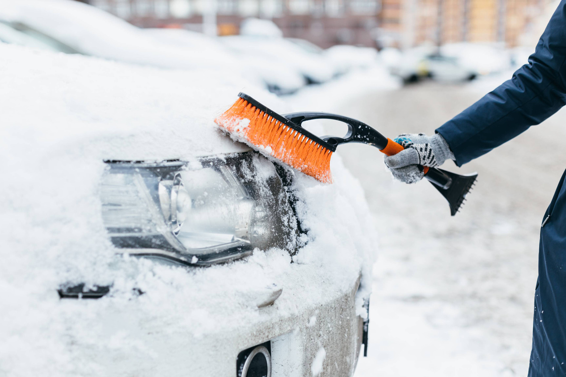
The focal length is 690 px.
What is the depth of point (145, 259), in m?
1.11
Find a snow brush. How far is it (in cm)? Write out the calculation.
Pixel: (320, 149)
Edges: (217, 118), (472, 185)
Size in the image = √((472 - 217)² + (185 - 118)²) = 264 px
Physical size ≈ 49.9 cm
Depth = focal length × physical size / size in the image = 690 × 49.9 / 264 = 130.4 cm
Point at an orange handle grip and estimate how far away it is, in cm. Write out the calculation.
Pixel: (395, 150)
Edges: (387, 144), (428, 170)
Size in the image = √((428 - 387)² + (170 - 144)²) = 49 px
Physical size ≈ 10.9 cm
Depth = focal length × physical size / size in the image = 690 × 10.9 / 49 = 153.5 cm
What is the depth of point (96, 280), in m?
1.08
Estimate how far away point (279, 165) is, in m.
1.30
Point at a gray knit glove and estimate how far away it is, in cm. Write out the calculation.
Pixel: (418, 156)
Edges: (389, 169), (446, 142)
Size in the image = √((446 - 389)² + (169 - 142)²) = 63 px
Physical size ≈ 14.1 cm
Depth = focal length × physical size / size in the image = 690 × 14.1 / 63 = 154.4 cm
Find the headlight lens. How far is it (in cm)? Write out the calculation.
Pixel: (197, 209)
Edges: (102, 206), (292, 213)
Size in the image = √((292 - 102)² + (213 - 206)²) = 190 px
Physical size ≈ 32.0 cm
Depth = focal length × physical size / size in the image = 690 × 32.0 / 190 = 116.2 cm
